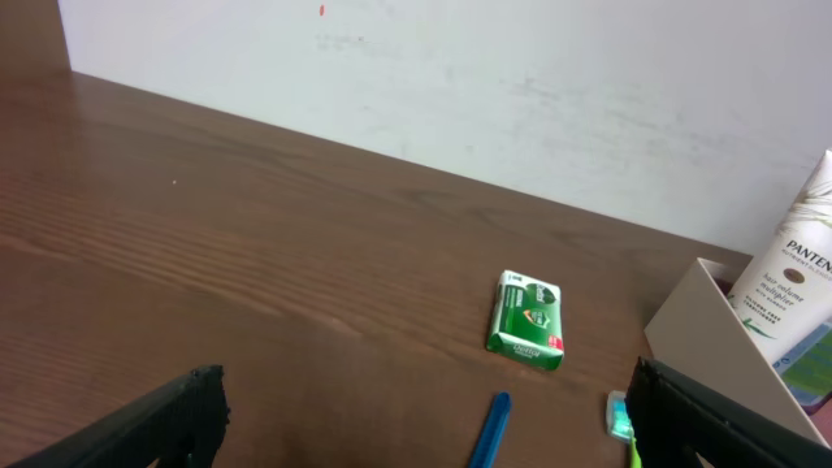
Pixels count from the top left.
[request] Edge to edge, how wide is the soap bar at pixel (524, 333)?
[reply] 5.5 cm
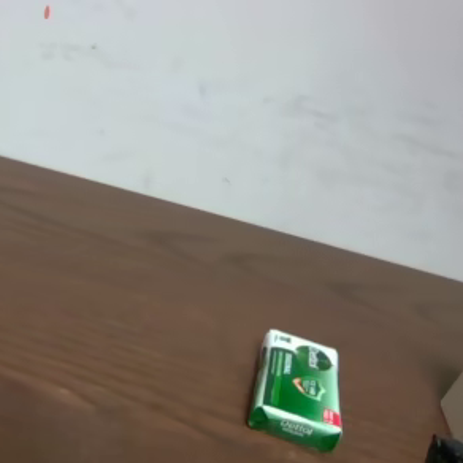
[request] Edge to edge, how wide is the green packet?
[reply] 5.6 cm
